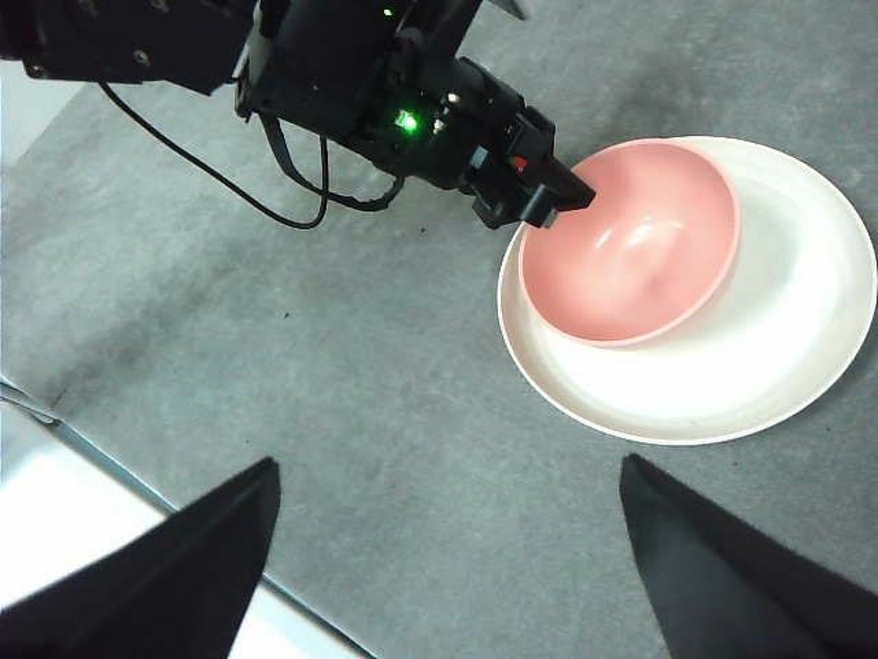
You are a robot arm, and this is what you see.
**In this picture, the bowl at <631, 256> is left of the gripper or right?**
Right.

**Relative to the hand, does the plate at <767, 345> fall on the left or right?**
Right.

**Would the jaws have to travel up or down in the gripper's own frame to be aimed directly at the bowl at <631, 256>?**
Down.

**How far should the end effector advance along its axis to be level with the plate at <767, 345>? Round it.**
About 21 cm.

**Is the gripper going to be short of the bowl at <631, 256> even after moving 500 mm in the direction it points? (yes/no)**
No.

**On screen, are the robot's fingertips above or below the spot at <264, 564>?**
Above.

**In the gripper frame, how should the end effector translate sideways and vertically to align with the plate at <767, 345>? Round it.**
Right: 17 cm / down: 6 cm.

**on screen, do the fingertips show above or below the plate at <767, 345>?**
Below.

